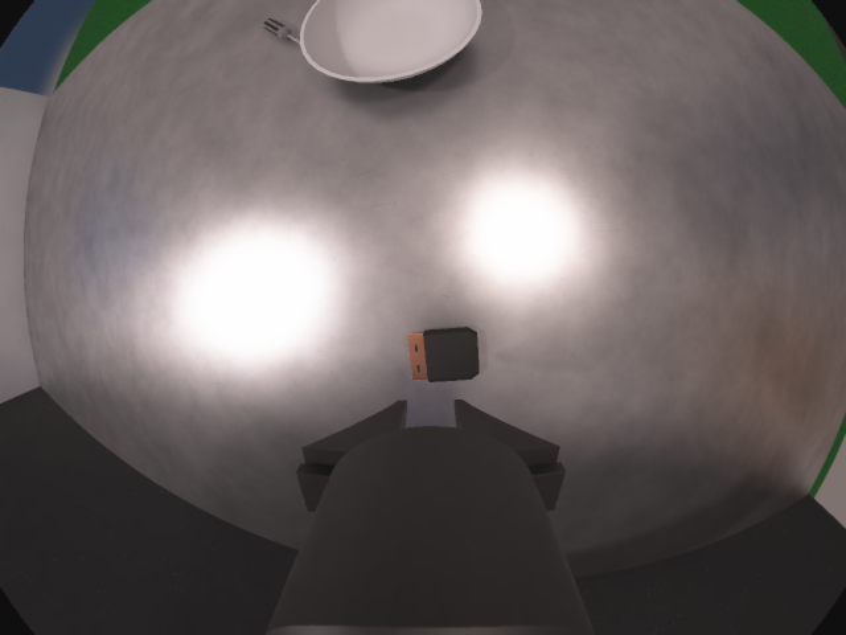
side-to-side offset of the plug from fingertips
right 1.0 cm

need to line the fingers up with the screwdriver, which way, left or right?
left

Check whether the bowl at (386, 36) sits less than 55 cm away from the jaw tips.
yep

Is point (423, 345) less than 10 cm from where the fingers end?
yep

